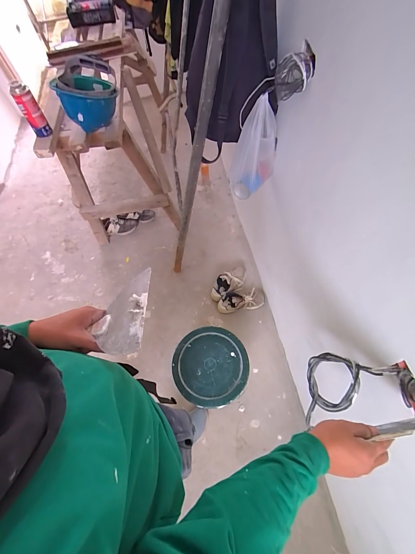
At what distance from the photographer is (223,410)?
1.245 m

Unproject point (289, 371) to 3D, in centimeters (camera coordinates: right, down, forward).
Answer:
(39.9, 46.1, 126.2)

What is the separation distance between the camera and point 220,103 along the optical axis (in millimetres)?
822

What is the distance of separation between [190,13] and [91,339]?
1611 millimetres

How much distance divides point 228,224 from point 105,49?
3.791 feet

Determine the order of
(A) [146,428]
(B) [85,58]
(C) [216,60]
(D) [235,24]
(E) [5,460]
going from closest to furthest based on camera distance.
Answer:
(E) [5,460] < (A) [146,428] < (D) [235,24] < (C) [216,60] < (B) [85,58]

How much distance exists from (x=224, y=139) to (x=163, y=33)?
3.678 ft

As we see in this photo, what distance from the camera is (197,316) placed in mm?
1506

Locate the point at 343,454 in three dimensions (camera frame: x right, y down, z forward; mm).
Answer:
(210, 274, 398)

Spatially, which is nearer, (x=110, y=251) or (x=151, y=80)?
(x=110, y=251)

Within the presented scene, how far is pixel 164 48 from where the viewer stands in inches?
64.39

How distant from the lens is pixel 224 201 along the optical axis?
198.6 centimetres

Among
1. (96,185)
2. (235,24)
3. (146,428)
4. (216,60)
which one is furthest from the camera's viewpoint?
(96,185)

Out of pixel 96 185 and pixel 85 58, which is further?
pixel 96 185

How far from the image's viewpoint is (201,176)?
2.001m

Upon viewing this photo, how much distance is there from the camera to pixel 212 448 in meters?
1.159

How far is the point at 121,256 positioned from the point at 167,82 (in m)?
1.331

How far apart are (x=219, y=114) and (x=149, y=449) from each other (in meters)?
0.920

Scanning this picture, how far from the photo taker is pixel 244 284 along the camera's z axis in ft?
5.178

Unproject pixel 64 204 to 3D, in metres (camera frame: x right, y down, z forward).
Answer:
(-1.104, -0.555, 1.993)

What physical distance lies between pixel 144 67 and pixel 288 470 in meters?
2.625

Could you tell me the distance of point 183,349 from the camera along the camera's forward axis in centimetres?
106.7

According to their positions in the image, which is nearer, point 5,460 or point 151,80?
point 5,460
